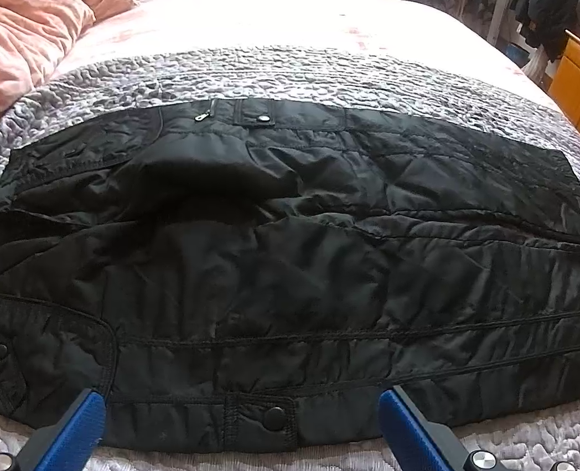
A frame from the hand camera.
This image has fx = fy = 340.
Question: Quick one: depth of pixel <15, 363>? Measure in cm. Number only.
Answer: 22.5

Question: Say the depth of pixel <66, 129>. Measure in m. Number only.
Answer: 0.423

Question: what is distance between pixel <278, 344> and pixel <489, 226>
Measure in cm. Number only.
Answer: 28.3

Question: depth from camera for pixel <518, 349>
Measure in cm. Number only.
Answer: 28.3

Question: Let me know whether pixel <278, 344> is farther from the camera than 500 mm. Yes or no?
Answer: no

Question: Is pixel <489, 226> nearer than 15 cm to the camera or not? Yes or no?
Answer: no

